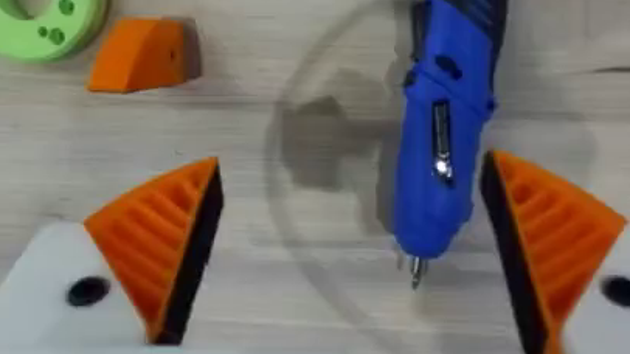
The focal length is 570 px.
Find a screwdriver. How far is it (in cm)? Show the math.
Location: (447, 97)
Edges: (404, 90), (494, 101)
Apparent span = √((494 - 404)² + (101 - 90)²) = 91 px
Real span ≈ 5.2 cm
Depth = focal length · real span / apparent span = 570 · 5.2 / 91 = 32.6 cm
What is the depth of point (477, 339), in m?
0.384
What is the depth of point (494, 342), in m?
0.383
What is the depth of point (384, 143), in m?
0.367
